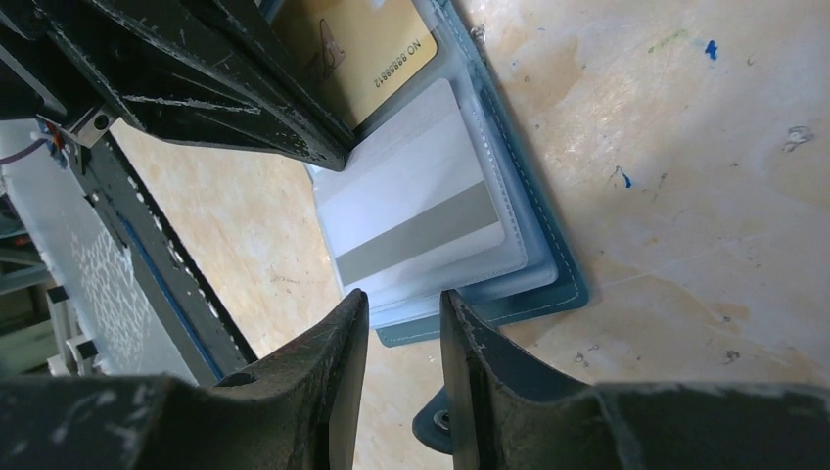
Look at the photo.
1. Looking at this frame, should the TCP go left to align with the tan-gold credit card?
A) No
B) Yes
B
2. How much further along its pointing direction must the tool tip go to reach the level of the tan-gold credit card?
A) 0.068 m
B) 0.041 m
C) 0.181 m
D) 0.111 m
A
